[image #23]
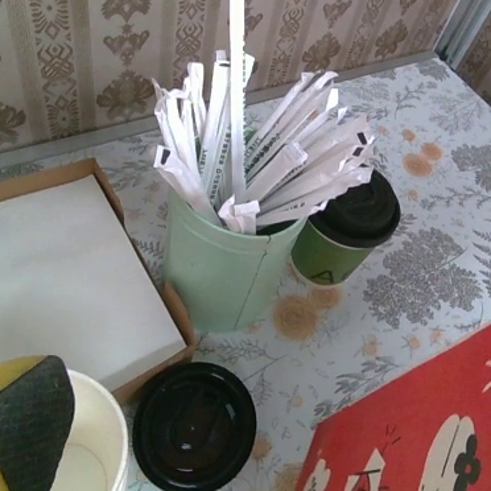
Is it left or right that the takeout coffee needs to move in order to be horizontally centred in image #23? left
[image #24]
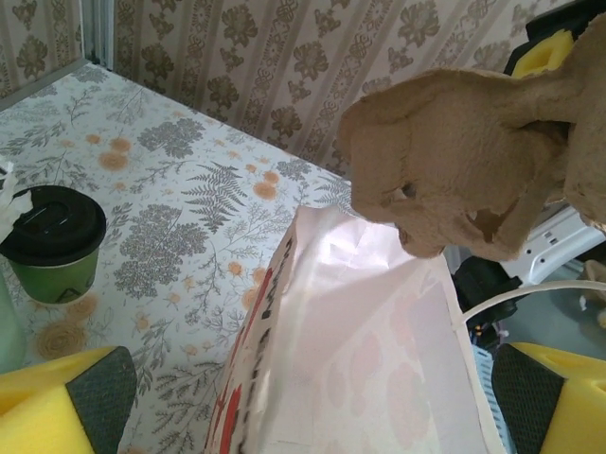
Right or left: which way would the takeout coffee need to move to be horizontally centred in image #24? right
